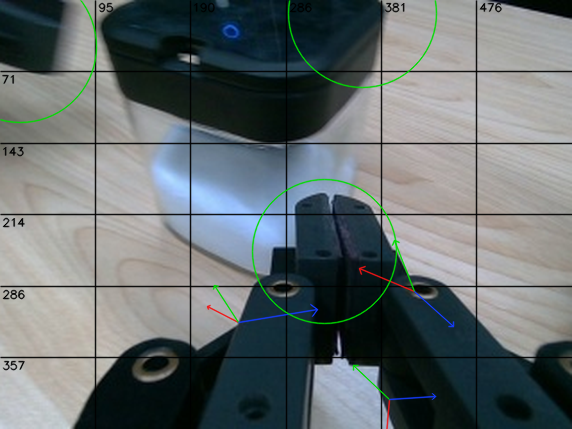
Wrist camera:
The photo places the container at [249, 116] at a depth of 10.6 centimeters.
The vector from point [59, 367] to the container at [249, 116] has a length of 10.3 centimeters.
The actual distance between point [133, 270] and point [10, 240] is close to 5.9 centimeters.
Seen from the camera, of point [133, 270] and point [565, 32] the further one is point [565, 32].
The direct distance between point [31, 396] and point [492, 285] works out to 16.8 centimeters.
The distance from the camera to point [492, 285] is 15.3 centimeters.
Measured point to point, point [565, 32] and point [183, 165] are 39.3 centimeters apart.
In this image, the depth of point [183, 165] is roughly 14.1 centimeters.
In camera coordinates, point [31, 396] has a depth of 12.3 centimeters.
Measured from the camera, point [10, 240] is 16.8 centimeters away.
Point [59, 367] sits 12.9 centimeters from the camera.
